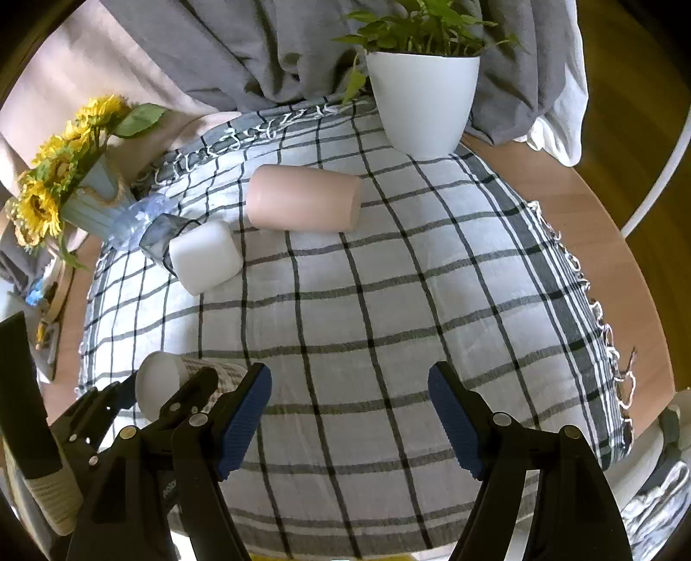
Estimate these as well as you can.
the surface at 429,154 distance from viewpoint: 31.0 centimetres
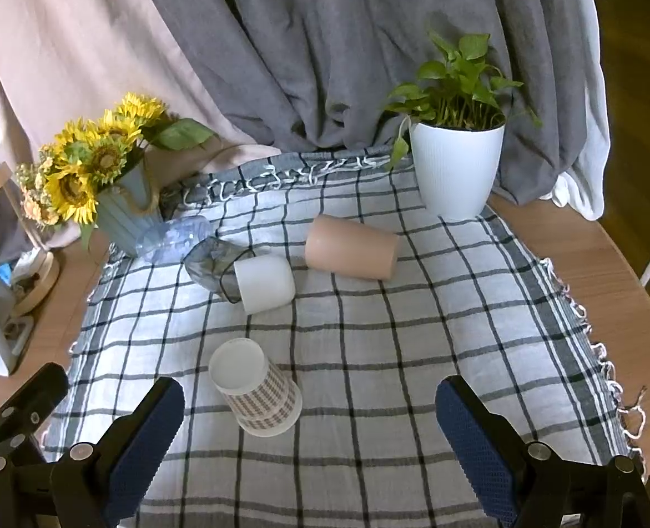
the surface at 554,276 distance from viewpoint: 38.8 centimetres
